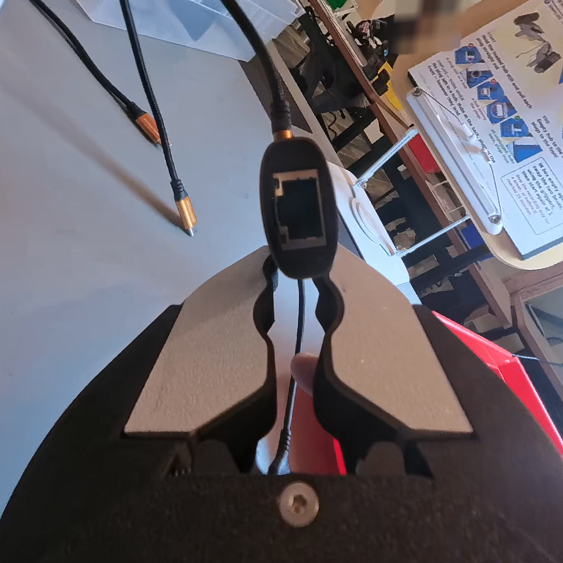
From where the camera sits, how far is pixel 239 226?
28.5 cm

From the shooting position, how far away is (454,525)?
47mm

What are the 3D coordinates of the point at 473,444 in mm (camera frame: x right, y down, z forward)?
(36, 30, 61)

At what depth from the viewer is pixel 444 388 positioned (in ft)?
0.230

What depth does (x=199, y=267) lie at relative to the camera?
9.04 inches

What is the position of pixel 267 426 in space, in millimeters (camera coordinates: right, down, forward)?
(-3, 33, 78)

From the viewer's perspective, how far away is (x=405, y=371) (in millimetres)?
74

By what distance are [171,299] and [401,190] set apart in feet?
5.463

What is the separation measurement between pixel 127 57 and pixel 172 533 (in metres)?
0.340

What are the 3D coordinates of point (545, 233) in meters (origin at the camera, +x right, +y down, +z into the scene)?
(0.313, -0.057, 0.375)

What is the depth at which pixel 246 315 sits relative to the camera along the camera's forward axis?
0.092 meters

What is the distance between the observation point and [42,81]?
207 millimetres

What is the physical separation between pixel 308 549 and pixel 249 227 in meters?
0.264

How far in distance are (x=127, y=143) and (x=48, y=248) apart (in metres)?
0.106

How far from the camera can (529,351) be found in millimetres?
1478

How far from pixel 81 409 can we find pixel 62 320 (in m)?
0.104

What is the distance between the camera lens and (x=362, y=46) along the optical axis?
2136 mm
